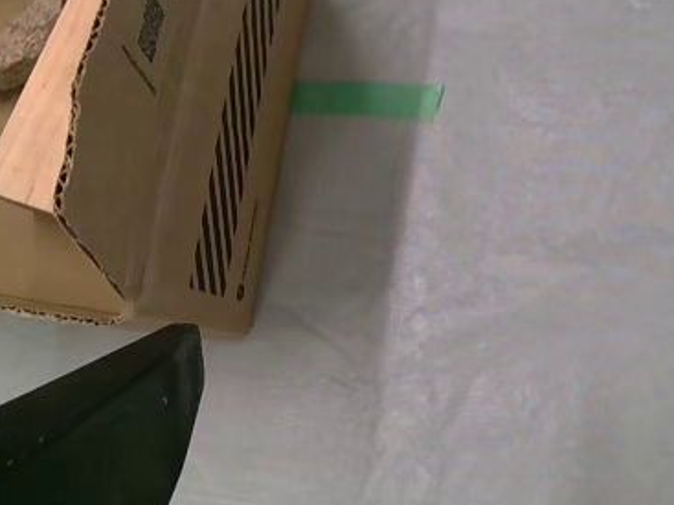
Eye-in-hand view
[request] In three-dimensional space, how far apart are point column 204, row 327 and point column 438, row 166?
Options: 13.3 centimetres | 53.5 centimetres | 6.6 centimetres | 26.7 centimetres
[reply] 13.3 centimetres
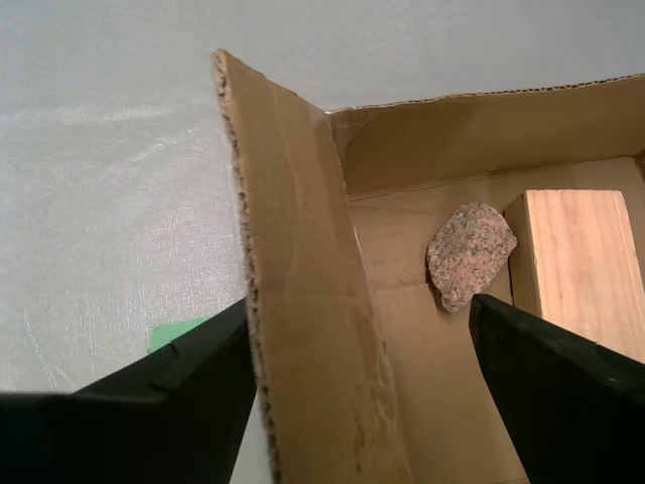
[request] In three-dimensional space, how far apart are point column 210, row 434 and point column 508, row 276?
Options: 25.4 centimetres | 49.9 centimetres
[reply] 25.4 centimetres
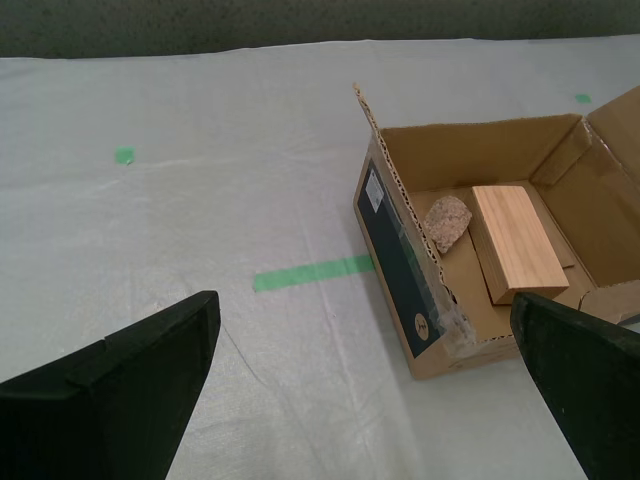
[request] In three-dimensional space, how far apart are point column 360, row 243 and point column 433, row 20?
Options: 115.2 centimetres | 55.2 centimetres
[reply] 55.2 centimetres
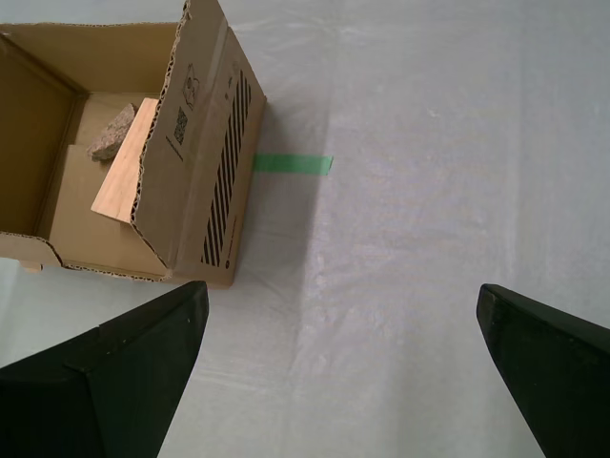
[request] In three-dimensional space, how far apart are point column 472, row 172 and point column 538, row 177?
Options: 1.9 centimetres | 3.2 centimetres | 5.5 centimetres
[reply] 5.5 centimetres
